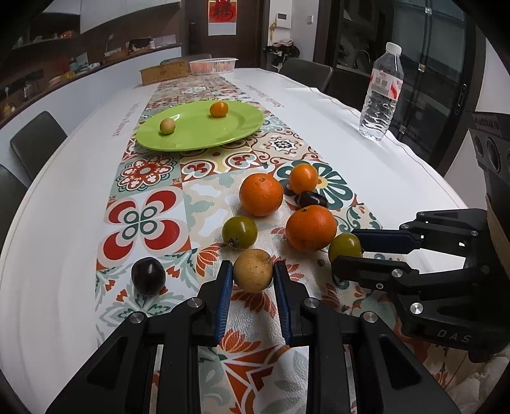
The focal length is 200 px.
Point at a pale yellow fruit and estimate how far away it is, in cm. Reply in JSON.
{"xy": [252, 266], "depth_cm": 11.0}
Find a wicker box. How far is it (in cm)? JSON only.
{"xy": [174, 69], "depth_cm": 72.0}
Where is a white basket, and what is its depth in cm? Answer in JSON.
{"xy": [206, 66], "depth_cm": 75.0}
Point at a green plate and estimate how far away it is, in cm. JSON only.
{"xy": [197, 131], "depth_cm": 28.5}
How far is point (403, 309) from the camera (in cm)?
6.4
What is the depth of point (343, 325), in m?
0.064
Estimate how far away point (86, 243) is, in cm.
14.9
